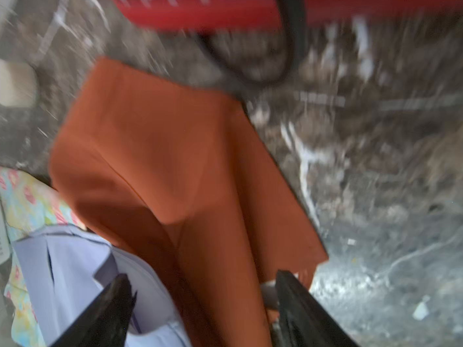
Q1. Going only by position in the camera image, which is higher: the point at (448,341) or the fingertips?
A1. The fingertips.

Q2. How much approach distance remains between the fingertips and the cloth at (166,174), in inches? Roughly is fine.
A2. 4 in.

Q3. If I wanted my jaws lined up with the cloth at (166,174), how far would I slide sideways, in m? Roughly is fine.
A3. 0.03 m left.

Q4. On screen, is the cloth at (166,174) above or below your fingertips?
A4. Above.

